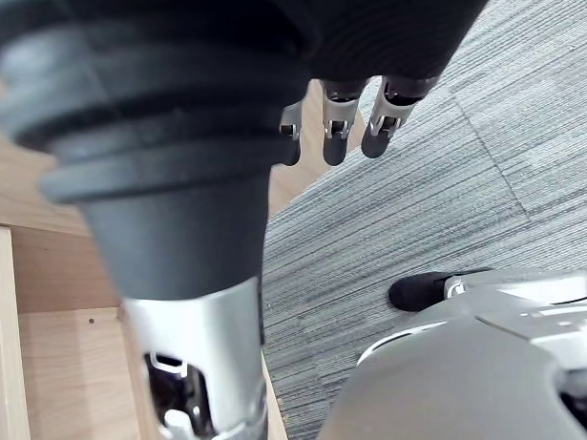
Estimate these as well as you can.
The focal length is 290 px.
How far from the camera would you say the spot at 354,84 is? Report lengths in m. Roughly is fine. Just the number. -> 0.11
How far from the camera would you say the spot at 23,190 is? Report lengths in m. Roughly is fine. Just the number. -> 0.31
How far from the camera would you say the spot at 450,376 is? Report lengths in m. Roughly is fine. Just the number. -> 0.09
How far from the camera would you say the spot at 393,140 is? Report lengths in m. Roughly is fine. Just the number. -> 0.63
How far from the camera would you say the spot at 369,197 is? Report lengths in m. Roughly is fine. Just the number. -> 0.63
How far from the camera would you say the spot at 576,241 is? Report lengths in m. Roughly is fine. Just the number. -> 0.47
